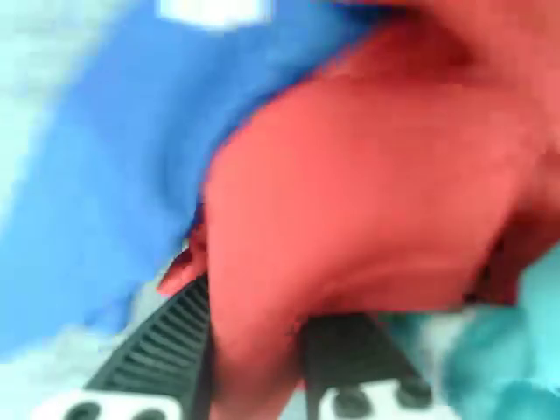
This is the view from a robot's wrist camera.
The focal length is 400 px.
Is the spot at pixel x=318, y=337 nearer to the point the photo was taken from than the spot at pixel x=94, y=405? no
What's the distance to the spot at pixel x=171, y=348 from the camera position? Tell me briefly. The depth of the spot at pixel x=171, y=348 is 9.2 cm.
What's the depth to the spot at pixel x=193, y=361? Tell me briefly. The z-distance from the camera to the spot at pixel x=193, y=361 is 8.9 cm.
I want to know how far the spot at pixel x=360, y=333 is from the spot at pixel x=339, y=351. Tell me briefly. From the spot at pixel x=360, y=333 to the spot at pixel x=339, y=351 it is 0.9 cm.
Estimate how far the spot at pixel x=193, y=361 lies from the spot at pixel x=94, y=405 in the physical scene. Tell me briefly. Going straight from the spot at pixel x=94, y=405 to the spot at pixel x=193, y=361 covers 2.2 cm.
